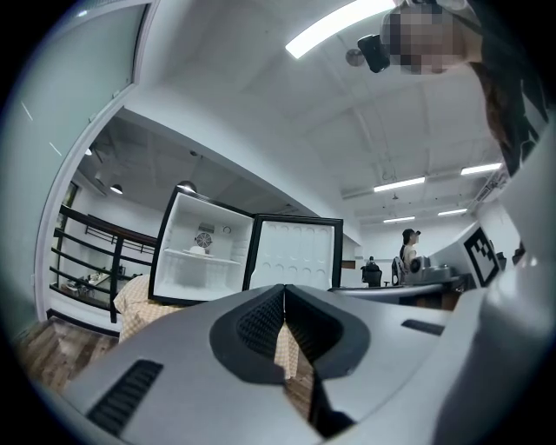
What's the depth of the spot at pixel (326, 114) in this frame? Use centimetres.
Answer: 174.8cm
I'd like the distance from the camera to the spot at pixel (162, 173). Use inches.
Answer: 97.7in
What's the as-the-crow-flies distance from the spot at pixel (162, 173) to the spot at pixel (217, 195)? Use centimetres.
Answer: 158.8cm
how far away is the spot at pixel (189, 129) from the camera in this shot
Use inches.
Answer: 45.3in
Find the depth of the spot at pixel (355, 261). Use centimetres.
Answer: 444.1cm
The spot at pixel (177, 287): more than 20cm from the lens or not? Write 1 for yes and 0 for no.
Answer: 1
